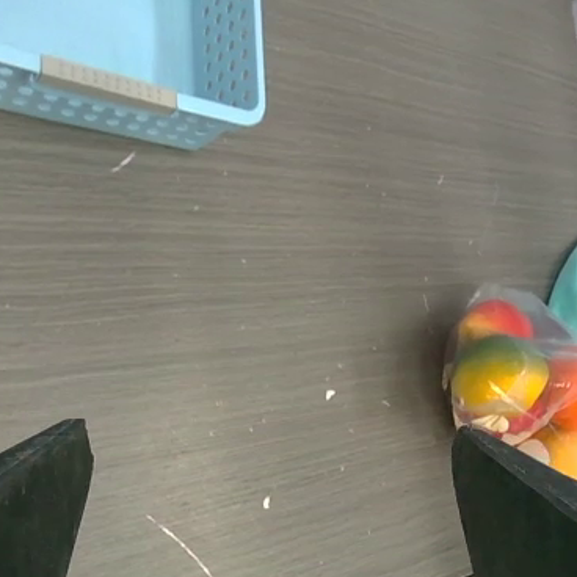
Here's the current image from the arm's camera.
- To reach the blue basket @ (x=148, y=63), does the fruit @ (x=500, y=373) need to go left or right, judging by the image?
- left
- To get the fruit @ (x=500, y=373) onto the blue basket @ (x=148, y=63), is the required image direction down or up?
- up
